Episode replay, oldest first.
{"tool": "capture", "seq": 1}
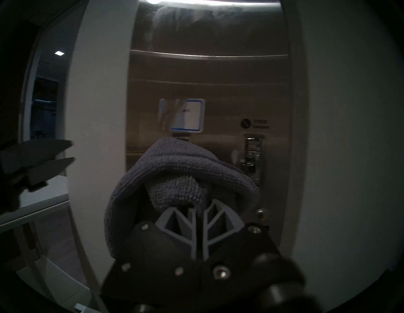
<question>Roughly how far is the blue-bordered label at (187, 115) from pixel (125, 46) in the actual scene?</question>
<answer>Estimated: 283 mm.</answer>
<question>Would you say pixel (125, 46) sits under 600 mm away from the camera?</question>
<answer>Yep</answer>
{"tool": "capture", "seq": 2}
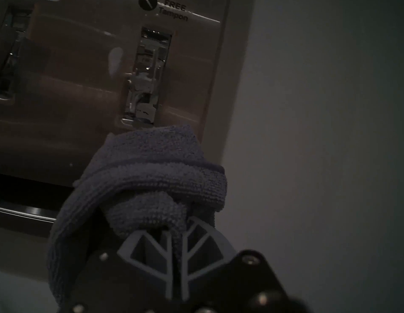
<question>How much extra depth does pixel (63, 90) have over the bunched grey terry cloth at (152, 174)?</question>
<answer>It's 51 mm deeper.</answer>
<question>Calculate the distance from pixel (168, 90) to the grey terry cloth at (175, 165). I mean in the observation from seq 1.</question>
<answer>Just about 219 mm.</answer>
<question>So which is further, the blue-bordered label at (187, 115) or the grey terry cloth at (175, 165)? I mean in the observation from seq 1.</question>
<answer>It's the blue-bordered label.</answer>
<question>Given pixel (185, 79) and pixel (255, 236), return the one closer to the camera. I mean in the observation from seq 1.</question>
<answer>Pixel (255, 236) is closer.</answer>
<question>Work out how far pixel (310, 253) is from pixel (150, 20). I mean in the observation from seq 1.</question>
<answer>~602 mm</answer>
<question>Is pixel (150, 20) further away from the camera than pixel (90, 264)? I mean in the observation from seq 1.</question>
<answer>Nope</answer>
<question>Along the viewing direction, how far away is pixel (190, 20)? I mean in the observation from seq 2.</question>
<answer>Somewhere near 174 mm.</answer>
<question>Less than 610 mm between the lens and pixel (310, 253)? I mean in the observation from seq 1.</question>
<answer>Yep</answer>
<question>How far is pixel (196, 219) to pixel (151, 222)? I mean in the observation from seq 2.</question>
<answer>Roughly 26 mm in a straight line.</answer>
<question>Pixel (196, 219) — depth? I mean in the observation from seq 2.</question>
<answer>Roughly 109 mm from the viewpoint.</answer>
